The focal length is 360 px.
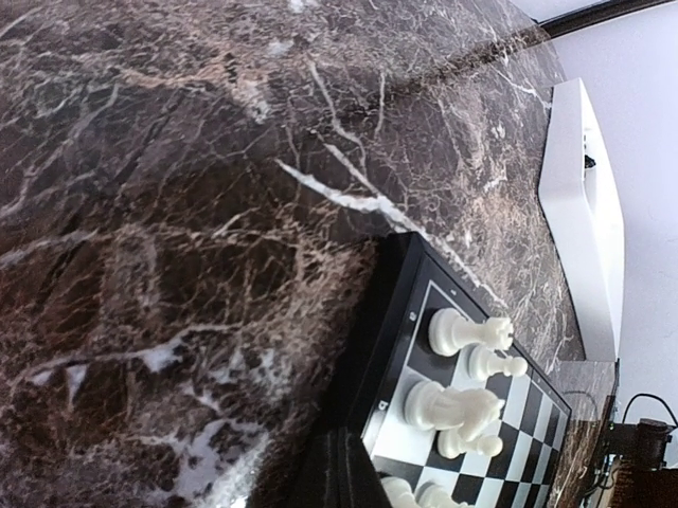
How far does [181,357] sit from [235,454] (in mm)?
34

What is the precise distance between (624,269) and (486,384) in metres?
0.689

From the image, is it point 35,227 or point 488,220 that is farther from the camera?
point 488,220

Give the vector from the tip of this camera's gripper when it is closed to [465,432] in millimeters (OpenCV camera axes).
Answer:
(43, 5, 13)

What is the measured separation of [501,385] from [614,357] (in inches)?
12.07

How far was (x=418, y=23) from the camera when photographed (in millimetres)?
181

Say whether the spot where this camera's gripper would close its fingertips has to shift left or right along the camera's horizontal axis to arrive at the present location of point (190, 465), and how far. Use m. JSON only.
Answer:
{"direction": "left", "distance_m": 0.041}

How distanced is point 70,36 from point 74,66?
1.1cm

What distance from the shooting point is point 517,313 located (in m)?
0.220

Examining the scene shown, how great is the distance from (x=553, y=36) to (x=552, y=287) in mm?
574

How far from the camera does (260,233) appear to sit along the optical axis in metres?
0.107

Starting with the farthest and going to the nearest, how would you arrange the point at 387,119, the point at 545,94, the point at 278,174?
the point at 545,94
the point at 387,119
the point at 278,174

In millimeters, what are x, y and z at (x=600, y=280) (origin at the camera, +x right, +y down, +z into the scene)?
(259, 24, 282)

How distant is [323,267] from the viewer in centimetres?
12.0

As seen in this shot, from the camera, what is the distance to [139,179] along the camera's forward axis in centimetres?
8.5

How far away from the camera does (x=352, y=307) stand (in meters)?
0.127

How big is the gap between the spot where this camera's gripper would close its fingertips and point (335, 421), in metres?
0.014

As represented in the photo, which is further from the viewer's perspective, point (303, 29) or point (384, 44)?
point (384, 44)

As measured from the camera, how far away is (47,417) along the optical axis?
2.48 inches

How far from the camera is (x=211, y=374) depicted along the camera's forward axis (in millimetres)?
93

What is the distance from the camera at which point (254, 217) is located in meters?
0.106

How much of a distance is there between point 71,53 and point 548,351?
34.7 centimetres

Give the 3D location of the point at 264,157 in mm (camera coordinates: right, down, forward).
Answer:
(-21, -31, 110)

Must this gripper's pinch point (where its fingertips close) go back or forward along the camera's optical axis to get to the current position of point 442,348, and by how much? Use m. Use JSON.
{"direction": "forward", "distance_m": 0.032}

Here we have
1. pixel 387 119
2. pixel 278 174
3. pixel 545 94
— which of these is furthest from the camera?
pixel 545 94

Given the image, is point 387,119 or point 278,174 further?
point 387,119

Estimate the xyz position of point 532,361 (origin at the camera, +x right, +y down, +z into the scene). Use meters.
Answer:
(0.125, 0.065, 0.194)
